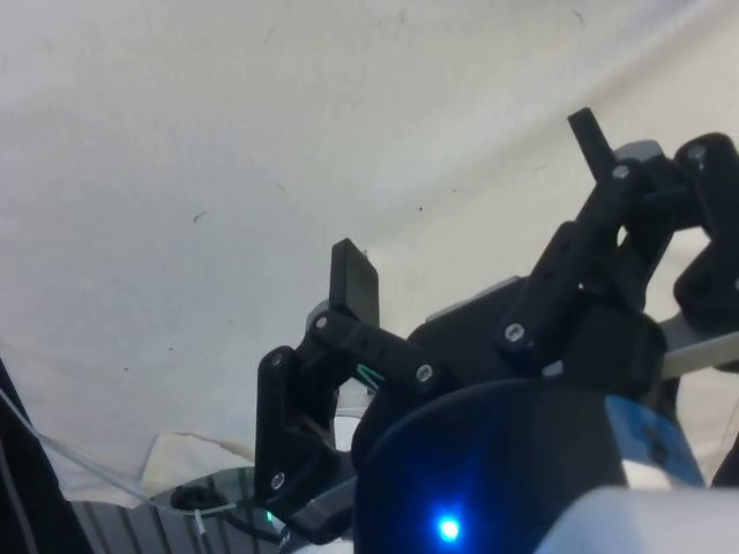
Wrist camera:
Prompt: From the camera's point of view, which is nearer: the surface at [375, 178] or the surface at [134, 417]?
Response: The surface at [375, 178]

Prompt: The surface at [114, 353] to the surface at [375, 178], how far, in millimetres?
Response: Around 342 millimeters

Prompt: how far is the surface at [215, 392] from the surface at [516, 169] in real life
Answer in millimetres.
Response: Around 407 millimeters

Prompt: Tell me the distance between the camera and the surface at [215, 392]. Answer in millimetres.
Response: Around 777 millimeters

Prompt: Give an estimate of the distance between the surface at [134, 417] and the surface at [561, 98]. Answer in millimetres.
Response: Around 566 millimeters

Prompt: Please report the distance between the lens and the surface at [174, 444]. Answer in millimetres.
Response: Around 827 millimeters

